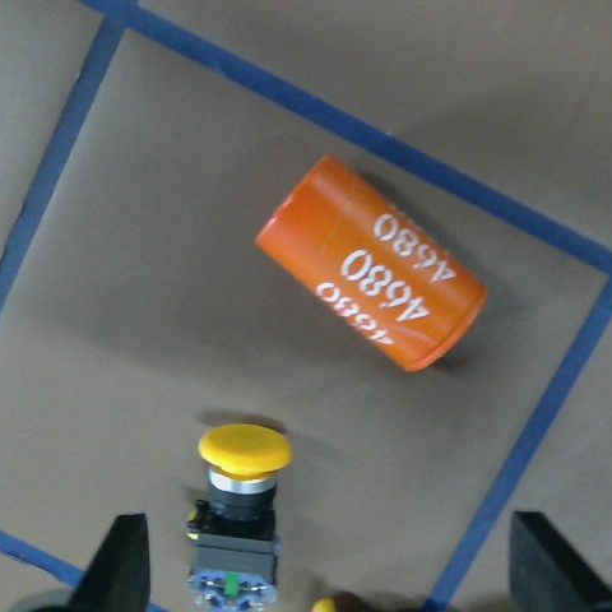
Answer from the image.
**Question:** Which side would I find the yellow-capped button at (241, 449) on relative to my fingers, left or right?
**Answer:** left

